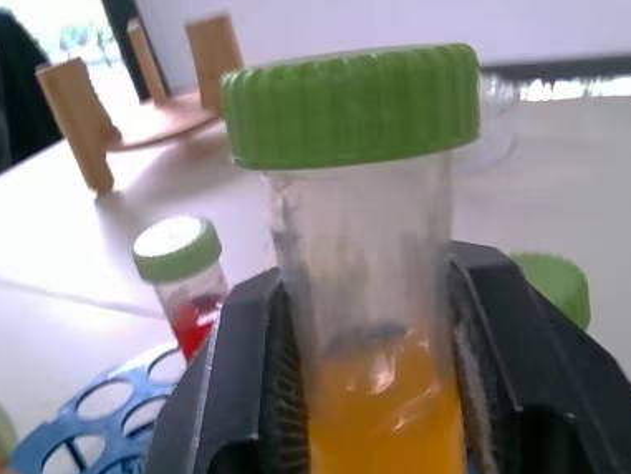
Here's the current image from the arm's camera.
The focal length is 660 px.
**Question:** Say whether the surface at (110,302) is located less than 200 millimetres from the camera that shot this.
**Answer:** no

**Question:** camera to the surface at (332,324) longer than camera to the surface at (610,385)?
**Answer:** yes

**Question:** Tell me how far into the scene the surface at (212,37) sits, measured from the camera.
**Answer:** 660 millimetres

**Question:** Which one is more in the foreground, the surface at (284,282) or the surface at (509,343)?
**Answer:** the surface at (509,343)

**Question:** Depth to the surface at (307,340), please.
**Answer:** 92 millimetres

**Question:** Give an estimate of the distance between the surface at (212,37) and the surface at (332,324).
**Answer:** 617 millimetres

